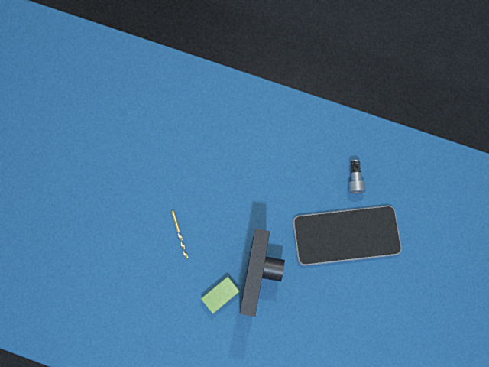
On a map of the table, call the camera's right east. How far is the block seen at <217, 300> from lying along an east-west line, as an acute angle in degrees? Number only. 39
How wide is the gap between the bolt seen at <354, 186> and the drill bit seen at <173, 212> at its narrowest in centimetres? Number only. 26.0
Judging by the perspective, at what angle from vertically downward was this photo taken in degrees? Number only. 12
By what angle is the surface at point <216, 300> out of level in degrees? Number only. 0
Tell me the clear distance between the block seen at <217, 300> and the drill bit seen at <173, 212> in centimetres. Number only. 5.8
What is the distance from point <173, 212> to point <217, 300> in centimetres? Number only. 14.7
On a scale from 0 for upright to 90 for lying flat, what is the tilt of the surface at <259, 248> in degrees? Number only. 90
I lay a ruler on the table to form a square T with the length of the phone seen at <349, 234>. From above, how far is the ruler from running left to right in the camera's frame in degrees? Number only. 80
